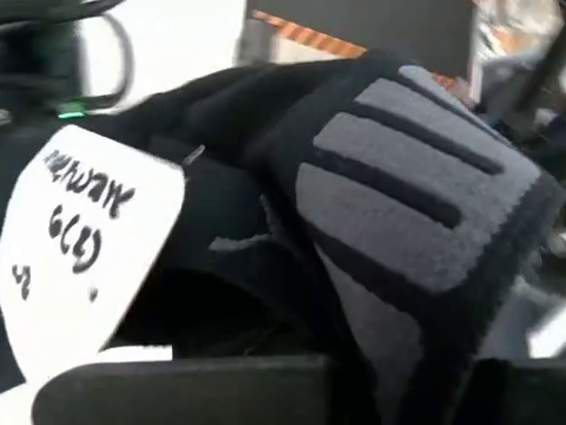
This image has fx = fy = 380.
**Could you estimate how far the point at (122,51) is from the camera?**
15.4 inches.

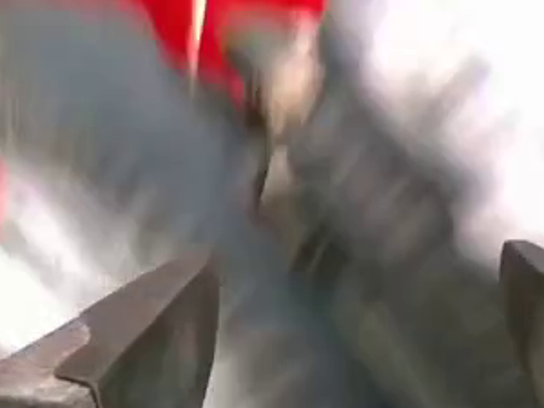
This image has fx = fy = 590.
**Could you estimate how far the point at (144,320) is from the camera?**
2.9 inches.

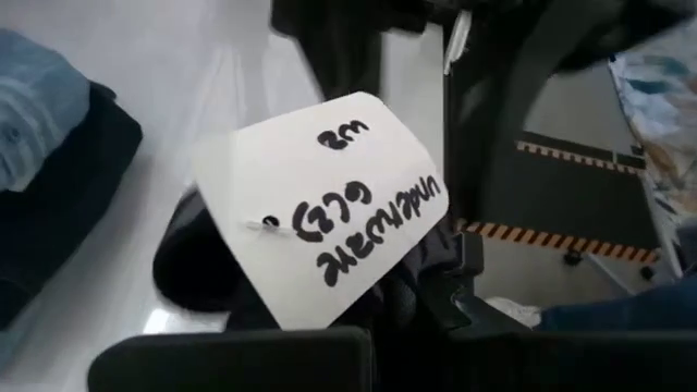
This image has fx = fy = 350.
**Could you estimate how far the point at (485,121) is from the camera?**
5.6 inches.

